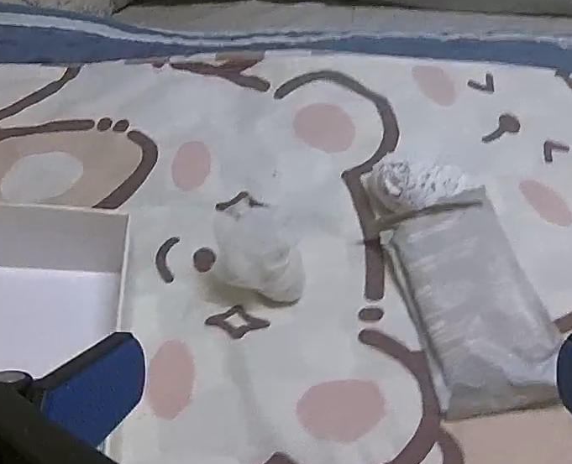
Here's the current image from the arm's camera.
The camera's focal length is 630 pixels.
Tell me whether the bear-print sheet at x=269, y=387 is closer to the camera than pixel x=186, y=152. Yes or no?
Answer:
yes
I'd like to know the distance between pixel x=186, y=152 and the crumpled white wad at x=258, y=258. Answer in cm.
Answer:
~13.8 cm
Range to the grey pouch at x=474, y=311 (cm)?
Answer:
~34.2 cm
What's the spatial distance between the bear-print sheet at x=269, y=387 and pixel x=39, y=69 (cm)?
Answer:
~35.3 cm
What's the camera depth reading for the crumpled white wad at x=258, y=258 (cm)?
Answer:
~35.8 cm
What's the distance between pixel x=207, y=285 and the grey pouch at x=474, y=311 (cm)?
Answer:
~16.1 cm
